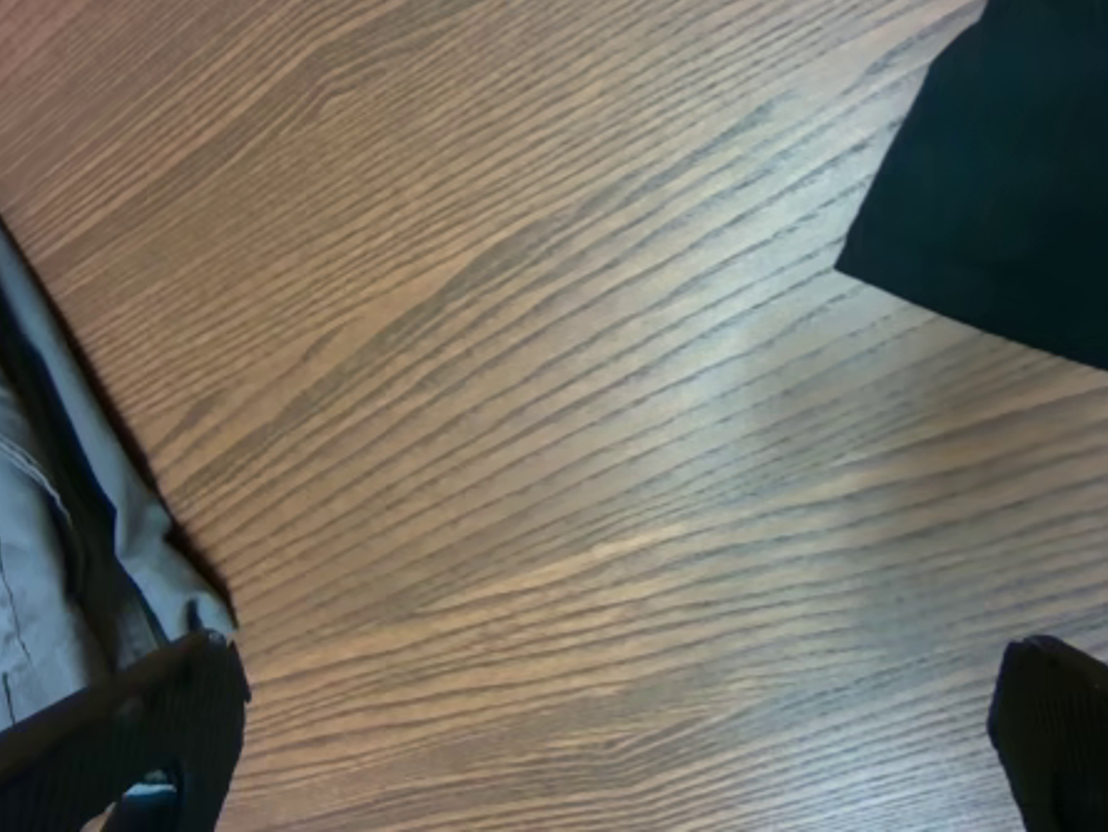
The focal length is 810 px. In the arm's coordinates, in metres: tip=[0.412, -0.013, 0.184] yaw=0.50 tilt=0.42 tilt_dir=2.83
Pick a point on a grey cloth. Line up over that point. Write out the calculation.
Grey cloth: pixel (13, 584)
Spot straight below the gripper: (783, 414)
Error right in the picture ≈ -0.384 m
Error up in the picture ≈ -0.112 m
Picture right, in the arm's axes = (cos(yaw), sin(yaw)) = (cos(0.50), sin(0.50)) = (0.878, 0.479)
Picture up, in the arm's axes = (-sin(yaw), cos(yaw)) = (-0.479, 0.878)
Move = error right * picture right + error up * picture up = -0.384 * (0.878, 0.479) + (-0.112) * (-0.479, 0.878) = (-0.284, -0.282) m
Goal = tip + move = (0.412, -0.013) + (-0.284, -0.282) = (0.128, -0.295) m
Distance to move = sqrt((-0.284)^2 + (-0.282)^2) = 0.400 m
Lined up before moving (within 0.02 m)? 0.400 >= 0.02, so no
